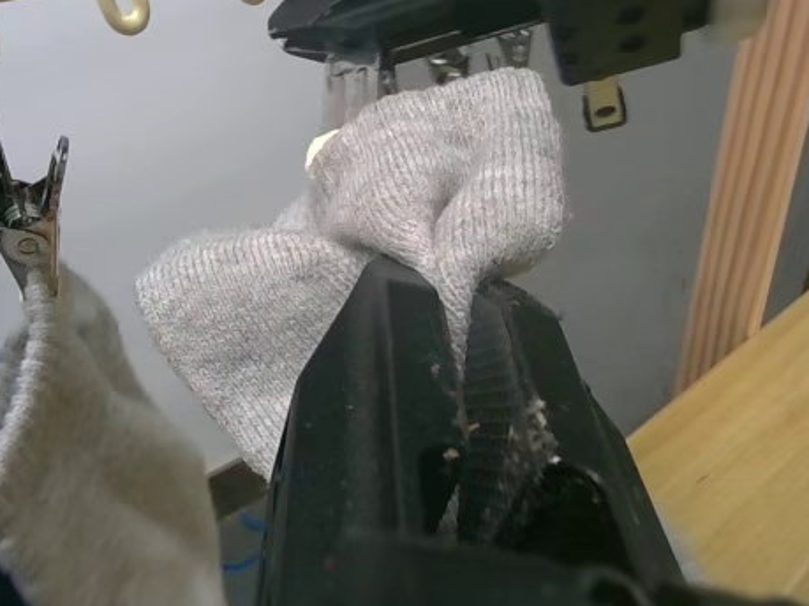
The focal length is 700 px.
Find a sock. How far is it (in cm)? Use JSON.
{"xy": [439, 180], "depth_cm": 10.4}
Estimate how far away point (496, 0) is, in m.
0.150
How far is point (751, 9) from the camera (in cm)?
14.0
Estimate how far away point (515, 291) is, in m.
0.088
